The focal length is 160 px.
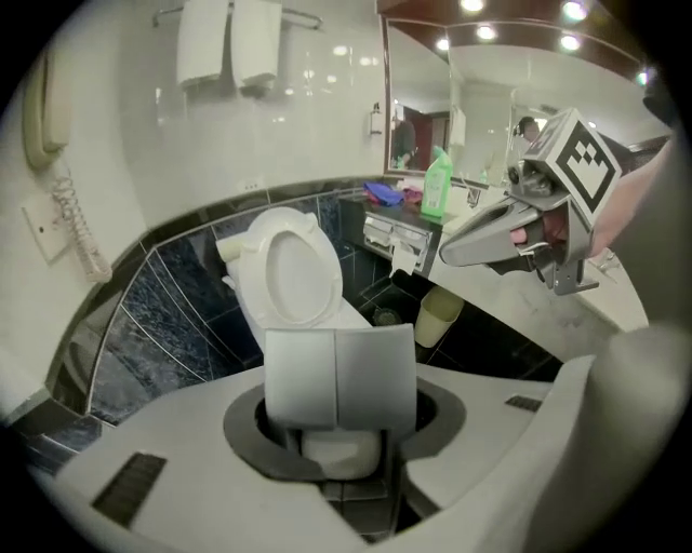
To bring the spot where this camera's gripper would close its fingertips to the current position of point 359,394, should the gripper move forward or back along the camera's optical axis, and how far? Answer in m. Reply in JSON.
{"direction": "back", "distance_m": 0.044}

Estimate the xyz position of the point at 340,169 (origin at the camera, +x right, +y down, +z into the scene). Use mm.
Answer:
(-16, -506, 708)

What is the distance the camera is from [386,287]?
4.595 feet

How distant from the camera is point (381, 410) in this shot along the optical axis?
0.064m

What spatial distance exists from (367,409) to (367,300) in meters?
1.248

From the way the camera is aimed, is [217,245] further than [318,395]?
Yes

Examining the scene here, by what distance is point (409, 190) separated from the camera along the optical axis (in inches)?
26.55

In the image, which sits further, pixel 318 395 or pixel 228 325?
pixel 228 325

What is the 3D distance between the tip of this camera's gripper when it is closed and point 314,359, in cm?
4.6

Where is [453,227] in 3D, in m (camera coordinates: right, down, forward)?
(0.347, -0.148, 0.450)

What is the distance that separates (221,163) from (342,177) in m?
0.532

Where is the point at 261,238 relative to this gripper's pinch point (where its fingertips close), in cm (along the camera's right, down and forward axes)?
(-24.0, -15.5, 31.8)

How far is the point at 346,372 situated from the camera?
0.228 feet

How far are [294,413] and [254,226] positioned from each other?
1.521 ft

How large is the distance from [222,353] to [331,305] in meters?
0.585

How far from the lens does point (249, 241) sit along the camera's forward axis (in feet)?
1.364

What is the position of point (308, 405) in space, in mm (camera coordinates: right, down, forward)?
(-17, 63, 65)

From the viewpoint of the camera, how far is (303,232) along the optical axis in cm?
50.0

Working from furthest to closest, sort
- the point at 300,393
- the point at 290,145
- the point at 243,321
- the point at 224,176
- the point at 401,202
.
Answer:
the point at 243,321
the point at 401,202
the point at 290,145
the point at 224,176
the point at 300,393

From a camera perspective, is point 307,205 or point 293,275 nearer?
point 293,275

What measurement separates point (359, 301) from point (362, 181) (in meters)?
0.864

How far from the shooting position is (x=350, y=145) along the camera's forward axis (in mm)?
673

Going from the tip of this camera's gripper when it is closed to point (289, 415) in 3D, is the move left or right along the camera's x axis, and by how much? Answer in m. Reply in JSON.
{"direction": "left", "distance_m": 0.034}

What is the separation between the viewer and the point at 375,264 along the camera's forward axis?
1278mm

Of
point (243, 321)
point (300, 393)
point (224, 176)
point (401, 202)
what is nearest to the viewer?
point (300, 393)

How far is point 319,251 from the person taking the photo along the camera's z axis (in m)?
0.543

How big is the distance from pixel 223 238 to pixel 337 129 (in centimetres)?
67.6
